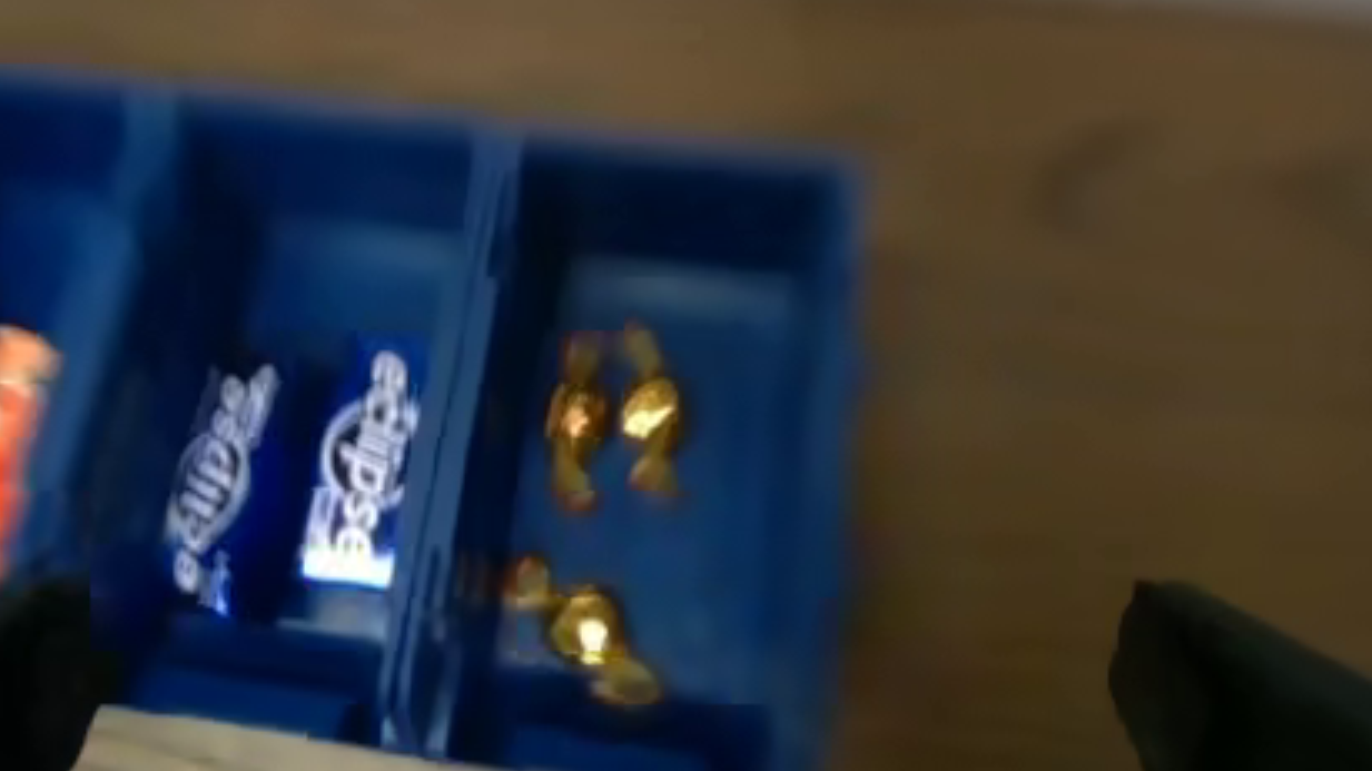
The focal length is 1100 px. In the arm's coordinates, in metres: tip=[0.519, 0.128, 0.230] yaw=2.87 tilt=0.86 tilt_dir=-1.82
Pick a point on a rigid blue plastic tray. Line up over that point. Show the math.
Rigid blue plastic tray: at (198, 231)
Where the gripper would land: (645, 638)
Offset right in the image ≈ -0.131 m
Offset up in the image ≈ 0.108 m
Image right, in the arm's axes = (cos(yaw), sin(yaw)) = (cos(2.87), sin(2.87)) = (-0.963, 0.268)
Image up, in the arm's axes = (-sin(yaw), cos(yaw)) = (-0.268, -0.963)
Move = offset right × image right + offset up × image up = -0.131 × (-0.963, 0.268) + 0.108 × (-0.268, -0.963) = (0.097, -0.139) m
New position = tip + move = (0.519, 0.128) + (0.097, -0.139) = (0.616, -0.011) m
Distance to move = √(0.097² + (-0.139)²) = 0.169 m
Lined up to begin with (within 0.02 m)? 0.169 ≥ 0.02, so no
